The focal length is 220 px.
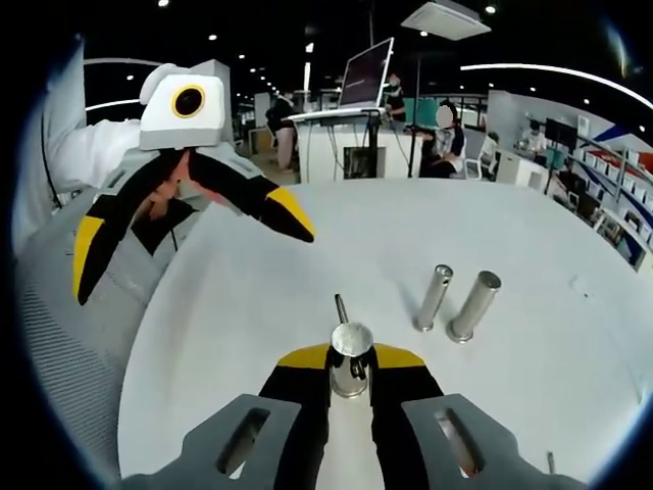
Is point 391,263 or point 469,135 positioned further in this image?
point 469,135

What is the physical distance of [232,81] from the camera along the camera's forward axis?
3.388 meters

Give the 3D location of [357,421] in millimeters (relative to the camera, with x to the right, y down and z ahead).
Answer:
(12, 110, 107)

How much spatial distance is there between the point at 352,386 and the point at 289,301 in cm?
10.6

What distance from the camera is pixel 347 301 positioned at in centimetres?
19.6

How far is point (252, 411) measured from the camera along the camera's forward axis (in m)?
0.050

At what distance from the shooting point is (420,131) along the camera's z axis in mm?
1561

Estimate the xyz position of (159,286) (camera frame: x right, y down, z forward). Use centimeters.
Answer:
(-22.7, 4.6, 20.1)

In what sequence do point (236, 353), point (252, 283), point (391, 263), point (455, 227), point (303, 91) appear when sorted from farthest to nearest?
point (303, 91)
point (455, 227)
point (391, 263)
point (252, 283)
point (236, 353)

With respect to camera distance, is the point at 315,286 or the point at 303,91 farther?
the point at 303,91

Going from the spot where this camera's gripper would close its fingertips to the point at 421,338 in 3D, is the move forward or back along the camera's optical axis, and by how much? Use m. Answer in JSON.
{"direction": "forward", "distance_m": 0.033}

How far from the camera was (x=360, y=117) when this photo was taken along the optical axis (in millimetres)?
534

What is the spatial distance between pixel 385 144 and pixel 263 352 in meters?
2.102

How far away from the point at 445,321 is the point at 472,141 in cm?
260.5

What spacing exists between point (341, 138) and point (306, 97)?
11.317ft

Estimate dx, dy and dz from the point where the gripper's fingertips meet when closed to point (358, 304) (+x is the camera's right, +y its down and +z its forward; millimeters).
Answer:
(13, -12, 67)

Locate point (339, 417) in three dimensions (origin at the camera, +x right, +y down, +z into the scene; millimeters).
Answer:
(0, 108, 109)

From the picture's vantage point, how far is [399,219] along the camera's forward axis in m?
0.331

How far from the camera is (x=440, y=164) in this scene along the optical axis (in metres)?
1.933

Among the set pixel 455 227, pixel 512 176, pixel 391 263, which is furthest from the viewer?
pixel 512 176

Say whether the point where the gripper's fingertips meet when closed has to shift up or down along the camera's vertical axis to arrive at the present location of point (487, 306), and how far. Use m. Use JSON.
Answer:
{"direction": "up", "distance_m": 0.020}

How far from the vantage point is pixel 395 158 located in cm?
194.0

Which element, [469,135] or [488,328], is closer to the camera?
[488,328]

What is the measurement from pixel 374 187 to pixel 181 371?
463 mm

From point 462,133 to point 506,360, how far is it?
2.308 metres

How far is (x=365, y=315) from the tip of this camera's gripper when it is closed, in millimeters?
59

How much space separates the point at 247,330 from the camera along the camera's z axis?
166mm
